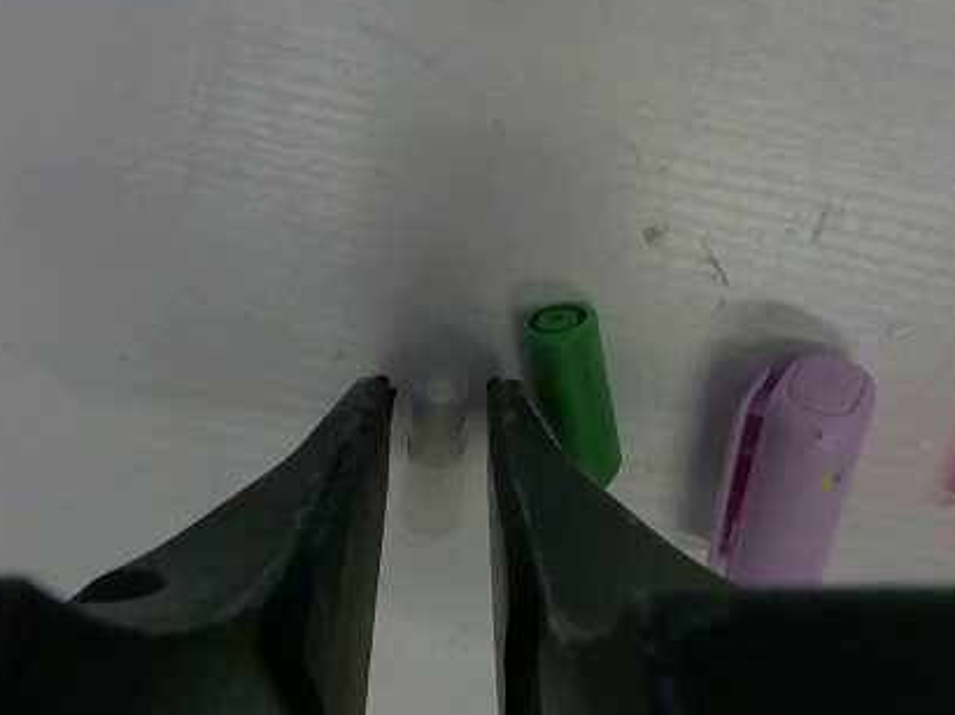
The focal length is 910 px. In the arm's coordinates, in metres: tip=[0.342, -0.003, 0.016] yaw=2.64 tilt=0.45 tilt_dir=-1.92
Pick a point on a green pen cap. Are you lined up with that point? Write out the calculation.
Green pen cap: pixel (562, 334)
Where the gripper would land: (453, 374)
Error right in the image ≈ 0.018 m
Error up in the image ≈ 0.012 m
Image right, in the arm's axes = (cos(yaw), sin(yaw)) = (cos(2.64), sin(2.64)) = (-0.877, 0.481)
Image up, in the arm's axes = (-sin(yaw), cos(yaw)) = (-0.481, -0.877)
Move = error right * image right + error up * image up = 0.018 * (-0.877, 0.481) + 0.012 * (-0.481, -0.877) = (-0.022, -0.002) m
New position = tip + move = (0.342, -0.003) + (-0.022, -0.002) = (0.320, -0.005) m
Distance to move = sqrt((-0.022)^2 + (-0.002)^2) = 0.022 m
Lined up (within 0.02 m)? 0.022 >= 0.02, so no
